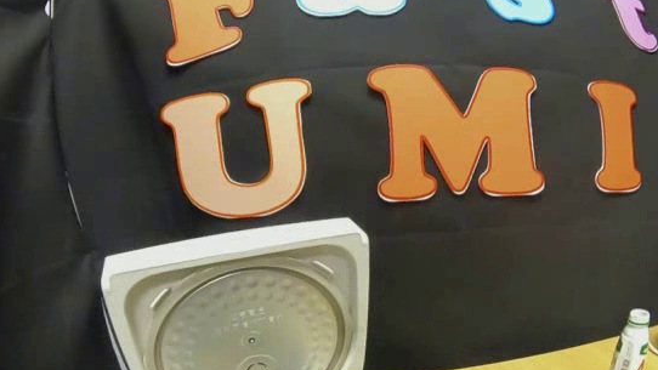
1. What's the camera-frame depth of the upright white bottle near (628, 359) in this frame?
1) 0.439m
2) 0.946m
1
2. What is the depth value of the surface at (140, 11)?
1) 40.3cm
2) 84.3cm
2
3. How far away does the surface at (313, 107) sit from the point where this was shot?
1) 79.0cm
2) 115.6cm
1
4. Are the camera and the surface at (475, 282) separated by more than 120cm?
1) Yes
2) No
2
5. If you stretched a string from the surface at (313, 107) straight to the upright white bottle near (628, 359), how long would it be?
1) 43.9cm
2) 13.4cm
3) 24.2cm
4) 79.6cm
4
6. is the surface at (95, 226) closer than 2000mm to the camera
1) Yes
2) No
1
